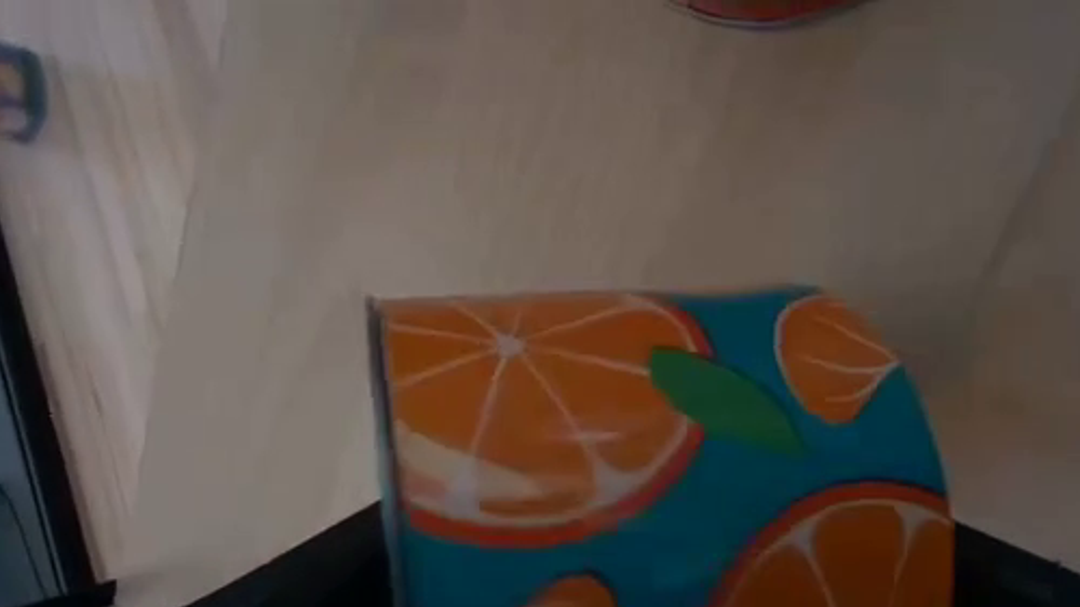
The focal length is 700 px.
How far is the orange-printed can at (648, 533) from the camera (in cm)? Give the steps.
True span ≈ 5.9 cm
Endpoints: (387, 542), (950, 523)
Apparent span = √((950 - 387)² + (542 - 523)²) = 563 px
Depth = focal length × true span / apparent span = 700 × 5.9 / 563 = 7.3 cm
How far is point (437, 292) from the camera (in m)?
0.173
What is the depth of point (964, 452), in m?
0.255
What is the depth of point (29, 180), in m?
0.522
